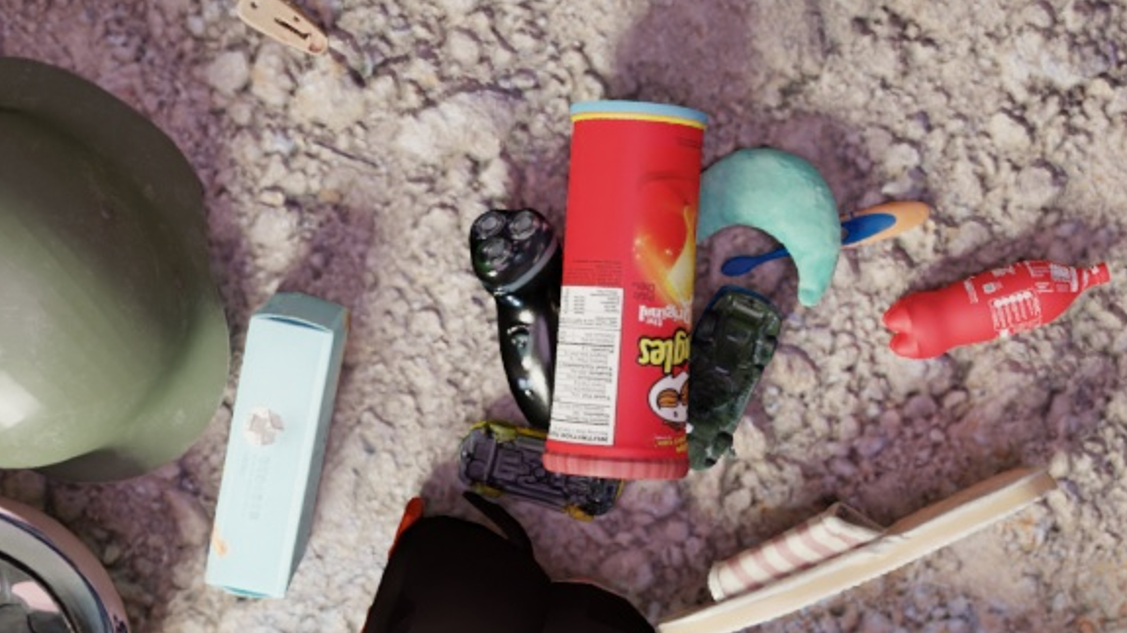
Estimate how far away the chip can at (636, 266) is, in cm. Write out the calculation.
Edge pixels: (633, 101), (617, 480)
Physical size across the line of sight ≈ 22.2 cm
Size in pixels = √((633 - 617)² + (480 - 101)²) = 379 px
Focal length ≈ 1800 px
Distance = focal length · physical size / size in pixels = 1800 · 22.2 / 379 = 105.4 cm
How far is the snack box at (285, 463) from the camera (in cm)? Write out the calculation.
Edge pixels: (304, 293), (246, 597)
Physical size across the line of sight ≈ 18.7 cm
Size in pixels = √((304 - 246)² + (597 - 293)²) = 309 px
Distance = focal length · physical size / size in pixels = 1800 · 18.7 / 309 = 108.9 cm
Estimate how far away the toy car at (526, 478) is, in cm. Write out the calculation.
Edge pixels: (460, 445), (621, 490)
Physical size across the line of sight ≈ 10.5 cm
Size in pixels = √((621 - 460)² + (490 - 445)²) = 167 px
Distance = focal length · physical size / size in pixels = 1800 · 10.5 / 167 = 113.2 cm
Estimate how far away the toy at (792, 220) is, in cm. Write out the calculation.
Edge pixels: (800, 157), (801, 304)
Physical size across the line of sight ≈ 8.9 cm
Size in pixels = √((801 - 800)² + (304 - 157)²) = 147 px
Distance = focal length · physical size / size in pixels = 1800 · 8.9 / 147 = 109.0 cm
